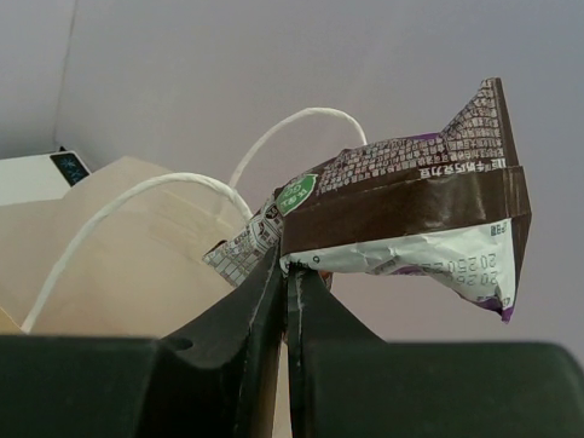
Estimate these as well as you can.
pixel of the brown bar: [416, 205]
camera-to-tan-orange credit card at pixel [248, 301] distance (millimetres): No tan-orange credit card in this image
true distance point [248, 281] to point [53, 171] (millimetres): 619
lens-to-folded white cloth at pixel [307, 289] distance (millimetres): Not in view
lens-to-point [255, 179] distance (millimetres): 473
